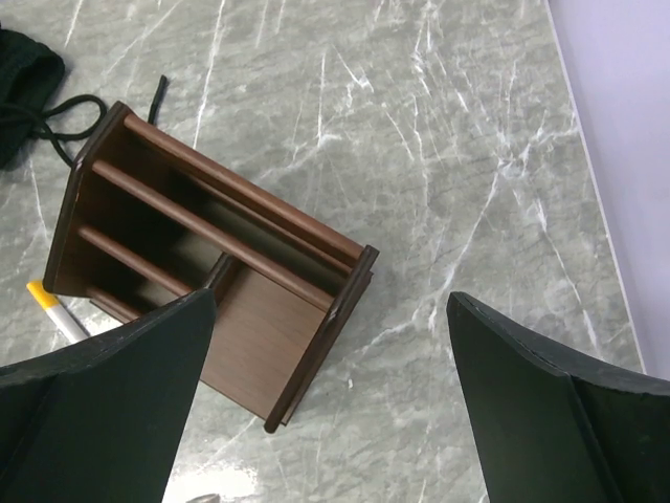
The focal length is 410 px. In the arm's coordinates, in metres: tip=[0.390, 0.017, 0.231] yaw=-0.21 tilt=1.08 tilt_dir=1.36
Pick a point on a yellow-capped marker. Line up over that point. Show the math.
Yellow-capped marker: pixel (64, 320)
Spot straight below the gripper: (334, 313)
Offset right in the picture ≈ -0.237 m
Offset up in the picture ≈ 0.001 m
Picture right, in the arm's axes = (cos(yaw), sin(yaw)) = (cos(-0.21), sin(-0.21)) = (0.978, -0.208)
Picture up, in the arm's axes = (-sin(yaw), cos(yaw)) = (0.208, 0.978)
Move = offset right × picture right + offset up × picture up = -0.237 × (0.978, -0.208) + 0.001 × (0.208, 0.978) = (-0.232, 0.050) m
Goal = tip + move = (0.390, 0.017) + (-0.232, 0.050) = (0.158, 0.067) m
Length of the move = √((-0.232)² + 0.050²) = 0.237 m
Lined up before the move (within 0.02 m)? 0.237 ≥ 0.02, so no
